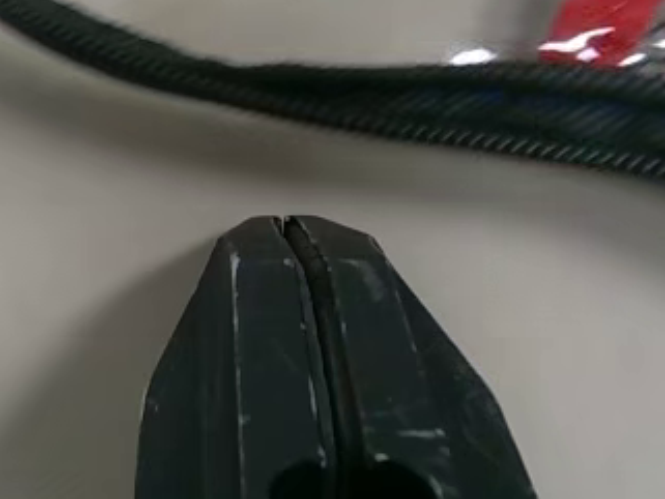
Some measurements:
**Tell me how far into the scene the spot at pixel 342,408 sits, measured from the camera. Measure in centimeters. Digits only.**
6.4

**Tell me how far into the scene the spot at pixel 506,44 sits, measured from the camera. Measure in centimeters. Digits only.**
12.6

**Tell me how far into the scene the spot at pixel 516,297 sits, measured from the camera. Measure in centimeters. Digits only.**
10.6

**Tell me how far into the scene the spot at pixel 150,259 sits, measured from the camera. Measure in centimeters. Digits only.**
10.3

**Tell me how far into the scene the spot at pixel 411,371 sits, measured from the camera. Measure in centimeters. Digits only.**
6.9

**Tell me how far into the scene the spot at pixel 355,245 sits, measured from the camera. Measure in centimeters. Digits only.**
8.5

